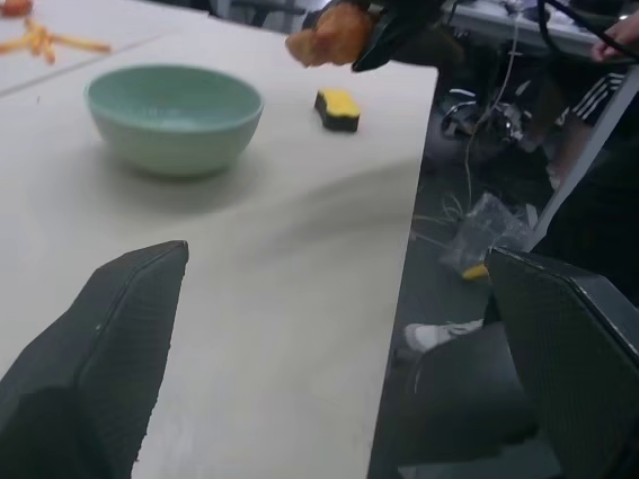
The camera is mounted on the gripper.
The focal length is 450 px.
Give a pixel on a bowl, and its distance along the optical axis in centimeters. Format: JSON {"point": [171, 115], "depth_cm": 36.6}
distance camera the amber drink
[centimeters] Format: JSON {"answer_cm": null}
Looking at this photo, what's the depth of the point at column 149, row 369, in centimeters? Format: JSON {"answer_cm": 7.6}
